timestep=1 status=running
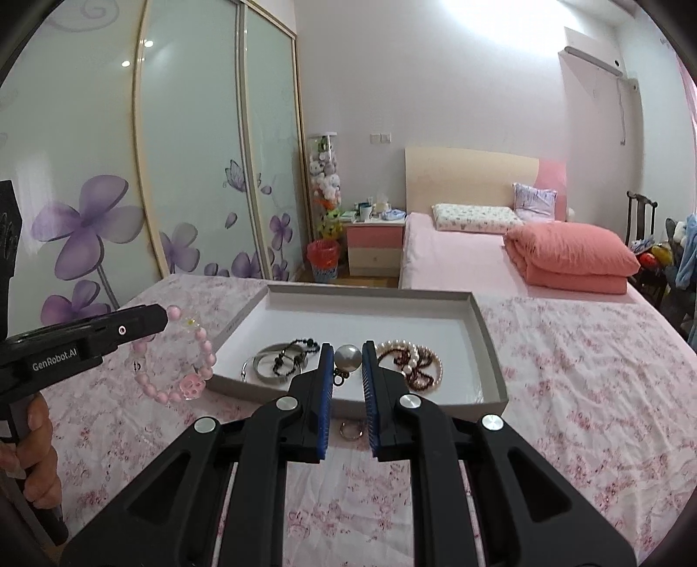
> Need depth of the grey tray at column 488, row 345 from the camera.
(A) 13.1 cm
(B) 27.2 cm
(B) 27.2 cm
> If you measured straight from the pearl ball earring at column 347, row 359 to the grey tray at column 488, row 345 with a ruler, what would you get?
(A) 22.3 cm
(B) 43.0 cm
(A) 22.3 cm
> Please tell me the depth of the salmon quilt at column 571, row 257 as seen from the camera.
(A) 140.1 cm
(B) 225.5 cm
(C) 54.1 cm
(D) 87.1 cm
(D) 87.1 cm
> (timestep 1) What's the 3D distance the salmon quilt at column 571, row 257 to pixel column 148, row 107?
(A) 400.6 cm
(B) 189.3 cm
(B) 189.3 cm
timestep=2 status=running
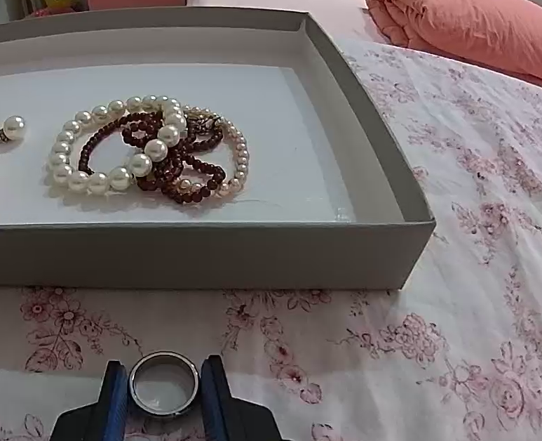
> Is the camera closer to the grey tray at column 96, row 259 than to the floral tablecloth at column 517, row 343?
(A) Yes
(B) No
(A) Yes
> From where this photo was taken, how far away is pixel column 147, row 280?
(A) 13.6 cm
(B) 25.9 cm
(A) 13.6 cm
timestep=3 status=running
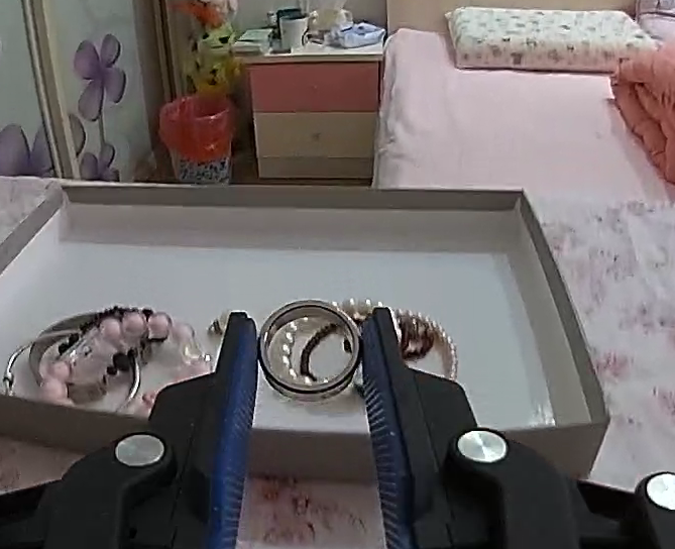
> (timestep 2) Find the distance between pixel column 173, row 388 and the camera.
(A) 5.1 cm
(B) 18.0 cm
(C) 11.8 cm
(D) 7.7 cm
(C) 11.8 cm
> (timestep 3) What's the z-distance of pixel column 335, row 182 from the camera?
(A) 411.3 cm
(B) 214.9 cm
(B) 214.9 cm
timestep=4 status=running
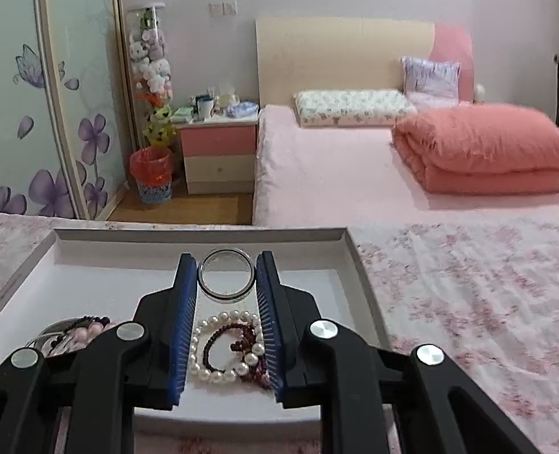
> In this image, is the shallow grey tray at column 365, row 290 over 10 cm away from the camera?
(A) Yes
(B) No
(A) Yes
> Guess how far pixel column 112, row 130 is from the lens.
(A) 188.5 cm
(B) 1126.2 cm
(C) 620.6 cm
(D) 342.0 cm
(A) 188.5 cm
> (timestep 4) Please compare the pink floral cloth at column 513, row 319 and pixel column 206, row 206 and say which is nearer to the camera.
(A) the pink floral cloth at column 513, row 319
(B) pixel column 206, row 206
(A) the pink floral cloth at column 513, row 319
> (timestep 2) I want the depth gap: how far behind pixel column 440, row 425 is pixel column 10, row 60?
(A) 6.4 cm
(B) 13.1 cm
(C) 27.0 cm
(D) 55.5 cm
(B) 13.1 cm
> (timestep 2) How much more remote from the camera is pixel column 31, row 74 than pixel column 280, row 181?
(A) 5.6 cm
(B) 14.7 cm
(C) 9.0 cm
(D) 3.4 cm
(A) 5.6 cm
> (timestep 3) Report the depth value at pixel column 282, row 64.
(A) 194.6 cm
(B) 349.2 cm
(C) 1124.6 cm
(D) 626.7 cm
(A) 194.6 cm
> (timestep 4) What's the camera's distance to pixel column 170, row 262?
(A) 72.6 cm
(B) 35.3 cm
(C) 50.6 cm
(B) 35.3 cm
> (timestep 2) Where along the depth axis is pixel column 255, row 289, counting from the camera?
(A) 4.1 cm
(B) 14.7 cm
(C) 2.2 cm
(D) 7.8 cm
(B) 14.7 cm
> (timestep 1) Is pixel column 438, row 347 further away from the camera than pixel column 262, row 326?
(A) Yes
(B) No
(B) No
